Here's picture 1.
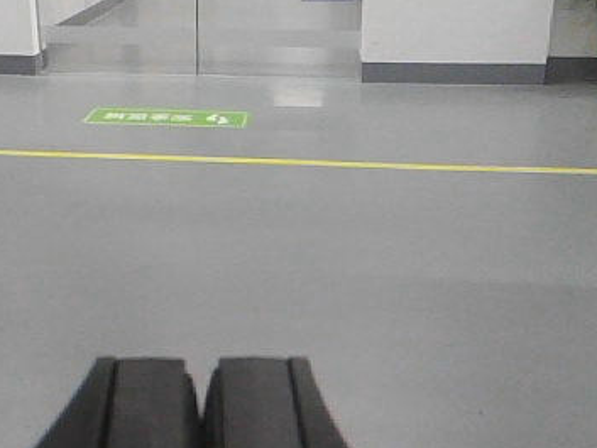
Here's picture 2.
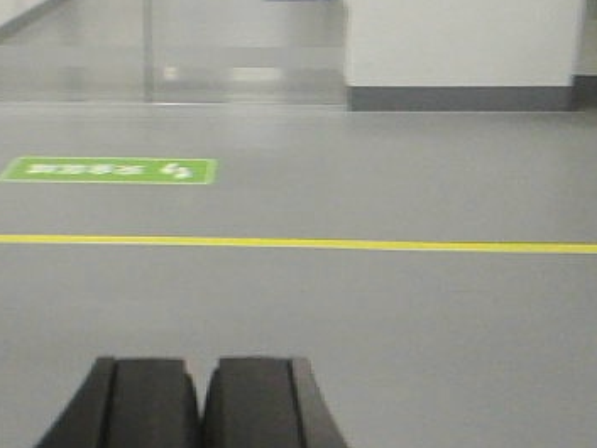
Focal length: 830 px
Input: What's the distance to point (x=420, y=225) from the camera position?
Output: roughly 2.51 m
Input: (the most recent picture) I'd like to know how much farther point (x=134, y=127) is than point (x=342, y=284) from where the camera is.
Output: roughly 1.17 m
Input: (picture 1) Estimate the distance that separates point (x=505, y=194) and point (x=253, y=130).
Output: roughly 1.10 m
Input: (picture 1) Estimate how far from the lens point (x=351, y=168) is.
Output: roughly 3.09 m
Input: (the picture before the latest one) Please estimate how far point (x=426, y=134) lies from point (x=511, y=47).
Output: roughly 1.15 m
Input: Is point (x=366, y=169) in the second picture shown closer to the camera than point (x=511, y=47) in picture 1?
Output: yes
